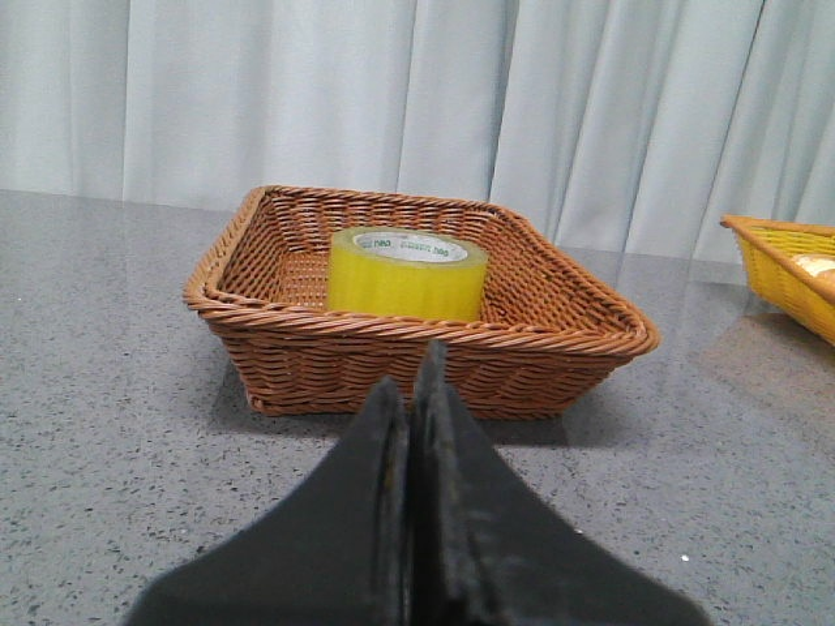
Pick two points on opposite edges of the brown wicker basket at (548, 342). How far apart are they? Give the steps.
Real size ~ 24.2 cm
Edges: (184, 299), (634, 306)
Size in pixels = sqrt((634 - 184)**2 + (306 - 299)**2) = 450 px
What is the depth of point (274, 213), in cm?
57.8
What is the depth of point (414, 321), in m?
0.300
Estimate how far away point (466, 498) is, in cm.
7.8
